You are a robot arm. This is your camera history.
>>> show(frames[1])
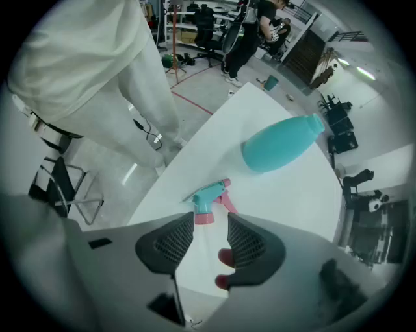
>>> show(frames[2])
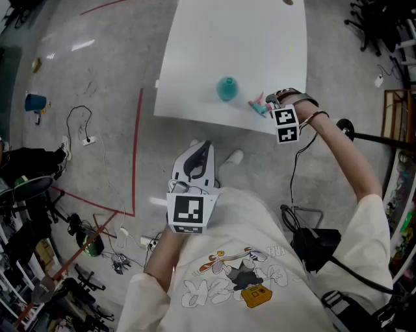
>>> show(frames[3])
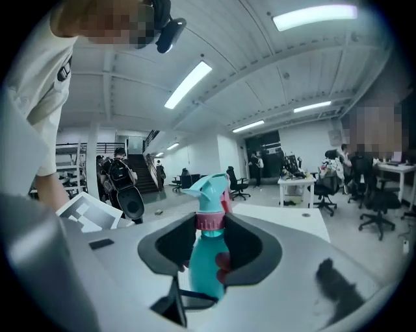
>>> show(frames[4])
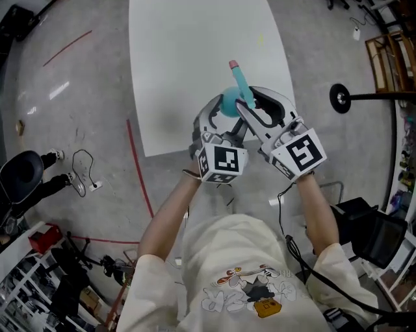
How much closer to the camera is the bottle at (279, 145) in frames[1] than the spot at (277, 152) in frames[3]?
170.0 inches
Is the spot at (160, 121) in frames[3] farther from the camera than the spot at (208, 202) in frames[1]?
Yes
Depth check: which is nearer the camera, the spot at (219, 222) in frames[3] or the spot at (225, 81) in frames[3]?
The spot at (219, 222) in frames[3]
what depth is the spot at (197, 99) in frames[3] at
93.1 inches
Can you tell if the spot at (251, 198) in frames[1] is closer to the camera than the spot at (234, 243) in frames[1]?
No
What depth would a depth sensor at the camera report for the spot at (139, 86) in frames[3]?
59.0 inches
